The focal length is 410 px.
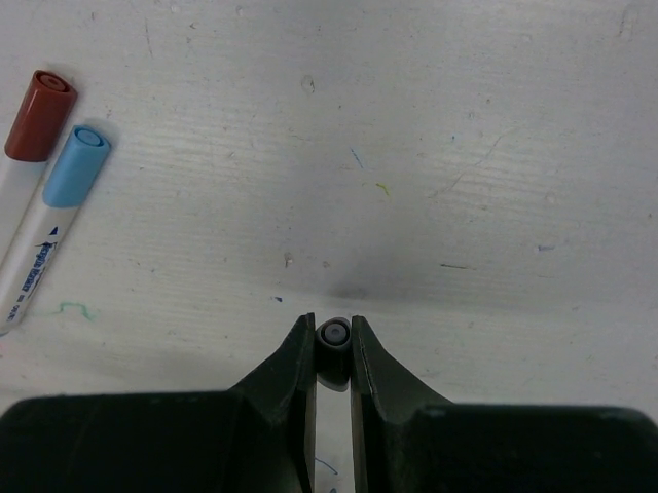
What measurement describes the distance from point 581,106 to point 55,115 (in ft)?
0.547

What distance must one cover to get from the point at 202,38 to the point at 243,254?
2.98 inches

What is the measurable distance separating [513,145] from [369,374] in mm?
87

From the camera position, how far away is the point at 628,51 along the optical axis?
4.40 inches

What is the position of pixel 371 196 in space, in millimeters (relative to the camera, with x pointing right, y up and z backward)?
(12, 20, -141)

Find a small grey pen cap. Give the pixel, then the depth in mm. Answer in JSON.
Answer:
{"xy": [333, 335], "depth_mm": 132}

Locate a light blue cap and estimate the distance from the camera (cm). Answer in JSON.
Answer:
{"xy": [77, 164], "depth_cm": 13.7}

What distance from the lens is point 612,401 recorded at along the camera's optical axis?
0.591ft

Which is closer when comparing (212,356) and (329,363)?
(329,363)

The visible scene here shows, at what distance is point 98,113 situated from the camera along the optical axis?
135 millimetres

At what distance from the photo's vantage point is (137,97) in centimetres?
13.1

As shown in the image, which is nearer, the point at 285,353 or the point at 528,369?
the point at 285,353

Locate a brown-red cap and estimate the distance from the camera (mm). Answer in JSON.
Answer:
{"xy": [41, 101], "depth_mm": 126}

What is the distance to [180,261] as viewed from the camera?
0.536 feet

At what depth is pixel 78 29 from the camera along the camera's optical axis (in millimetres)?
122

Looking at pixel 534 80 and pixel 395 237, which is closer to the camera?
pixel 534 80

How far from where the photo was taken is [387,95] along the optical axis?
124 millimetres

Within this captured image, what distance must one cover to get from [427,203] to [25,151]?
0.138 metres

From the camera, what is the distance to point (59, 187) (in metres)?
0.141

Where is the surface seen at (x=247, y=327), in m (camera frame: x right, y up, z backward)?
(-0.040, -0.033, -0.178)
